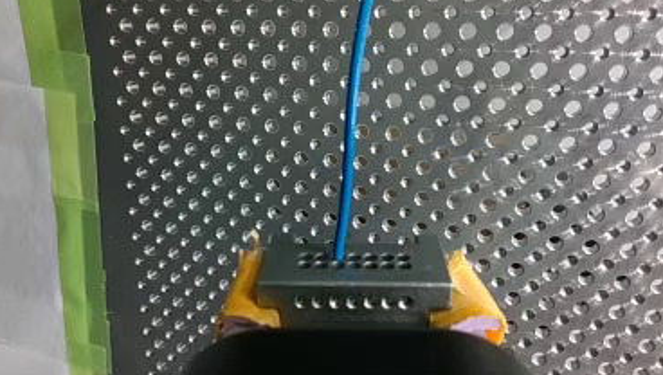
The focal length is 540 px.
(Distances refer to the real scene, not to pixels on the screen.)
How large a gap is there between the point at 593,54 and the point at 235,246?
260 mm

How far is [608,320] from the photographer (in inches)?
12.89

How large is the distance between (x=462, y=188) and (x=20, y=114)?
0.325 m

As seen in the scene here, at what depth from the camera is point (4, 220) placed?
453mm

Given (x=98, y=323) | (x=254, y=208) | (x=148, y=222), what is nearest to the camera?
(x=254, y=208)

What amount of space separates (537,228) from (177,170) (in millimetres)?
243

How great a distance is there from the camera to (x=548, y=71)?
11.73 inches

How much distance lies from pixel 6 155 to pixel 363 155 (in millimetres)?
285

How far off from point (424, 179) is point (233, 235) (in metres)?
0.143

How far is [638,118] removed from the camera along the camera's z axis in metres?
0.291

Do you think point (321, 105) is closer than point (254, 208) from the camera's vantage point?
Yes

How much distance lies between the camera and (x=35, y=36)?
386mm

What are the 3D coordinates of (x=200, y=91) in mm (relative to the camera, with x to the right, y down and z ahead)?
(-86, -64, 361)

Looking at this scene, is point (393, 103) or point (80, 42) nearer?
point (393, 103)

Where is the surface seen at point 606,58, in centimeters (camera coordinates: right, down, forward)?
(14.7, -6.9, 28.8)

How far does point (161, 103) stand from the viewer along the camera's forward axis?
0.373m

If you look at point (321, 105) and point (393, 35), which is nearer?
point (393, 35)

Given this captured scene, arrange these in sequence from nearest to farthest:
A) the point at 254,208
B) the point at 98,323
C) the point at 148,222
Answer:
the point at 254,208, the point at 148,222, the point at 98,323

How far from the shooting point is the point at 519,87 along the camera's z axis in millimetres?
308

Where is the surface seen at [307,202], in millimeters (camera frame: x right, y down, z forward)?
(-16, 10, 363)

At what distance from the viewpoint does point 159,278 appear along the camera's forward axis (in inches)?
16.39

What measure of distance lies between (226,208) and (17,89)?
0.584 feet

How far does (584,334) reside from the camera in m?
0.335
